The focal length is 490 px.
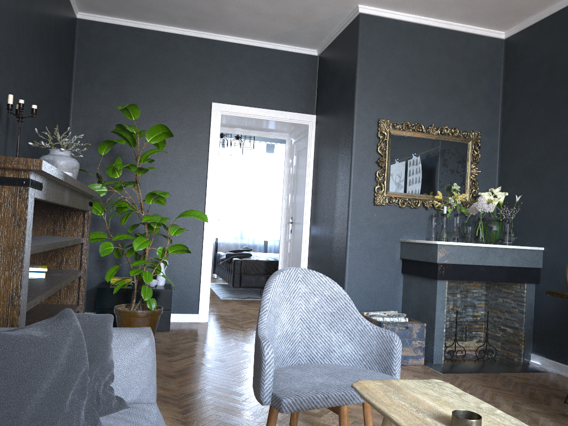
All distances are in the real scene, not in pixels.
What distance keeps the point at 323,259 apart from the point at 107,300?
2.04 metres

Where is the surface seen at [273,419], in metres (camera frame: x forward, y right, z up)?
(1.81, -0.04, -0.73)

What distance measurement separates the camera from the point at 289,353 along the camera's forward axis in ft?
6.82

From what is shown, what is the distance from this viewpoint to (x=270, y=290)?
78.3 inches

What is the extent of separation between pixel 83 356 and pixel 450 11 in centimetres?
428

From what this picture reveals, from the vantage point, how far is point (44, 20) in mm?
3581

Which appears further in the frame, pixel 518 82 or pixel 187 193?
pixel 187 193

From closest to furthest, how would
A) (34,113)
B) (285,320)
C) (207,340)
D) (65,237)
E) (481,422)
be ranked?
(481,422) < (285,320) < (34,113) < (65,237) < (207,340)

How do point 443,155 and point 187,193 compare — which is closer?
point 443,155

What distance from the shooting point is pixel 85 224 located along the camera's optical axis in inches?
136

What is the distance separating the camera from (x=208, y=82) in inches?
202

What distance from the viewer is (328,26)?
480 centimetres

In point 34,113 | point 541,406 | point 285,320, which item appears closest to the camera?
point 285,320

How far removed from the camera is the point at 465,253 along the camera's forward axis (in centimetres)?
390

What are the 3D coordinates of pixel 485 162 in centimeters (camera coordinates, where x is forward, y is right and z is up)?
(466, 190, 55)

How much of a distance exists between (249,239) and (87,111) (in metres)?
5.31

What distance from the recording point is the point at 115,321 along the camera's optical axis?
4.38 m

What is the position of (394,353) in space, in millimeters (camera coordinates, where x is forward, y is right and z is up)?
(2011, 450, -543)

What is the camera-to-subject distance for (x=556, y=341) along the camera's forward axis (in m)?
3.90

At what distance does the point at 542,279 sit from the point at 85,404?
153 inches

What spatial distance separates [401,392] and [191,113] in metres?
4.27

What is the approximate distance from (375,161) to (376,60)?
0.90 meters

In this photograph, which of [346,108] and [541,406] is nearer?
[541,406]
